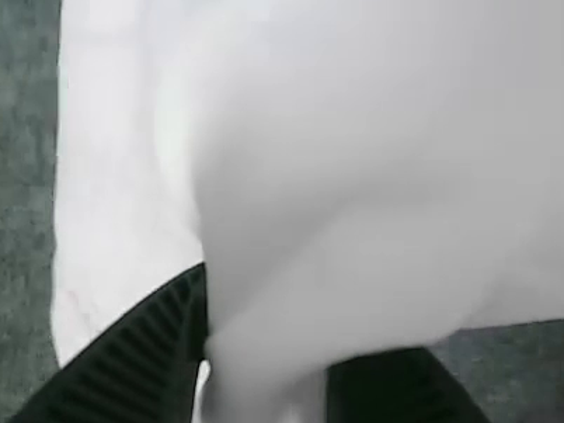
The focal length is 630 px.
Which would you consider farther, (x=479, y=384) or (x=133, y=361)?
(x=479, y=384)

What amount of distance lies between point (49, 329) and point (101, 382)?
16.2 centimetres

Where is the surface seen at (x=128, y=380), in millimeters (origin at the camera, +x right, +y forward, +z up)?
(-23, 97, -25)

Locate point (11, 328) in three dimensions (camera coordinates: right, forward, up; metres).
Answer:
(-0.102, 0.246, -0.044)

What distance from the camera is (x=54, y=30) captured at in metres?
0.20

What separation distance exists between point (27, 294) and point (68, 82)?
0.08m

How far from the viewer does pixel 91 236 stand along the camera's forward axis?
0.21 meters

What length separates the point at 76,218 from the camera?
0.709 ft

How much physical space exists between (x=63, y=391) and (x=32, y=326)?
0.542 ft

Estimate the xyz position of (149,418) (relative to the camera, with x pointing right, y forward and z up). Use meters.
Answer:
(-0.019, 0.092, -0.029)

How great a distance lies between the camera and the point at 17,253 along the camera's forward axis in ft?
0.77

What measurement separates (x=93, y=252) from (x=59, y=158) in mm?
34

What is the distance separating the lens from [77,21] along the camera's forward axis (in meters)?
0.19

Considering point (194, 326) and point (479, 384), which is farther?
point (479, 384)

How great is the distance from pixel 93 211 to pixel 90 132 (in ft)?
0.09

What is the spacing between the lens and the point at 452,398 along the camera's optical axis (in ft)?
0.31

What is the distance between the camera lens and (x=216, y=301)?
0.13m

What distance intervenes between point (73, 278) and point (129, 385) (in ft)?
0.46

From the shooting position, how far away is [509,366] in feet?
0.79

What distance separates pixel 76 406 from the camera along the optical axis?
91 millimetres
